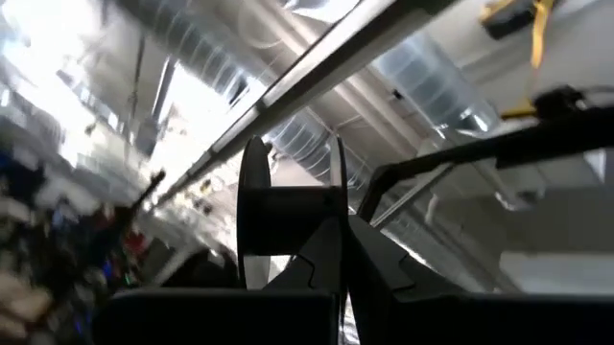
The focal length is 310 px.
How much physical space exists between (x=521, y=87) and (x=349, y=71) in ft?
3.92

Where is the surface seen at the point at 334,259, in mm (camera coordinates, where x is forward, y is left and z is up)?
(72, -6, -19)

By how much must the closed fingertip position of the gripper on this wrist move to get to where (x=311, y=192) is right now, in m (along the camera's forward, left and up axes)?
(0.016, 0.009, 0.012)

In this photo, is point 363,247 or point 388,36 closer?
point 363,247

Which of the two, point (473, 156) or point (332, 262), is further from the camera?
point (473, 156)

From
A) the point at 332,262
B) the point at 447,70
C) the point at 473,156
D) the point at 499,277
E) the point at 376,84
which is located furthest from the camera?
the point at 499,277

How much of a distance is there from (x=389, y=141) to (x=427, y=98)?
1.01 metres

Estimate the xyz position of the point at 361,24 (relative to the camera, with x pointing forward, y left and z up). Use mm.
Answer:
(1150, -195, 561)

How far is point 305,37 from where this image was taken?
2.22m

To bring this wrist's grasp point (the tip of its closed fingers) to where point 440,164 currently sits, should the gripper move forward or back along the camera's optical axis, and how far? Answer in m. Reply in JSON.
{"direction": "forward", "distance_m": 0.590}

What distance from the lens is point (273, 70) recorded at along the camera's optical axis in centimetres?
262.5

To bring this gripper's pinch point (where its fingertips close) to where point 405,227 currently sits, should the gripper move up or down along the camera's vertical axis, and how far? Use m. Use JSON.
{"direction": "down", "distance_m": 0.525}

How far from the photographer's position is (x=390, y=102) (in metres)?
2.42

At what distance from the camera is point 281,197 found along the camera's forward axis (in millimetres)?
125

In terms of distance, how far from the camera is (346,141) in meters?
2.99

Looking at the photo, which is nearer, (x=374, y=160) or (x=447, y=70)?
(x=447, y=70)

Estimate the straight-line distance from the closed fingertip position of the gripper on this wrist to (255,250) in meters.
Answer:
0.04

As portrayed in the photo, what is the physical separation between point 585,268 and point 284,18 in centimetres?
338.2

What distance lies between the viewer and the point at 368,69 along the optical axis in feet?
7.71

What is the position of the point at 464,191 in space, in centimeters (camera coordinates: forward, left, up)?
(208.0, -104.9, -10.9)

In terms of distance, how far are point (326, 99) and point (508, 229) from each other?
2.21 m

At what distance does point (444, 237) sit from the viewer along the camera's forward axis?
2782 millimetres

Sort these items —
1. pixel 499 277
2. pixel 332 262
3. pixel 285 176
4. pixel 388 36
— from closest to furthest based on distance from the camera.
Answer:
1. pixel 332 262
2. pixel 388 36
3. pixel 499 277
4. pixel 285 176

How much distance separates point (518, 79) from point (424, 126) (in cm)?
78.8

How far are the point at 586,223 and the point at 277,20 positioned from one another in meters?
2.92

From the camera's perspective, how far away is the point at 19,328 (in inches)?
57.50

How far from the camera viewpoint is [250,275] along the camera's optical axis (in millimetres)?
120
